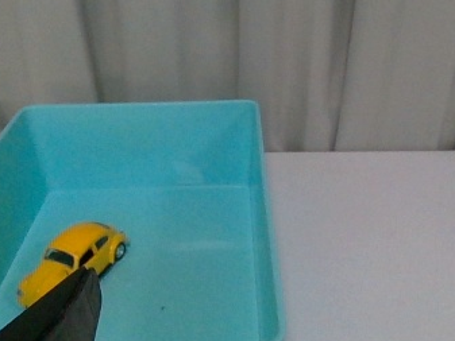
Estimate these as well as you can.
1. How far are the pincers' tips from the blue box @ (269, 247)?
25.4 centimeters, roughly.
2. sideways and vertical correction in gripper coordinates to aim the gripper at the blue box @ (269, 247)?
Go 0.2 centimeters left and 15.8 centimeters down.
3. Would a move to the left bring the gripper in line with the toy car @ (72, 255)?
yes
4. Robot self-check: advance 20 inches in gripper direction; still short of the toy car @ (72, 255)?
no
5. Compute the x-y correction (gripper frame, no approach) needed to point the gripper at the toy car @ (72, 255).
The gripper should go 16.0 centimeters left and 21.4 centimeters down.
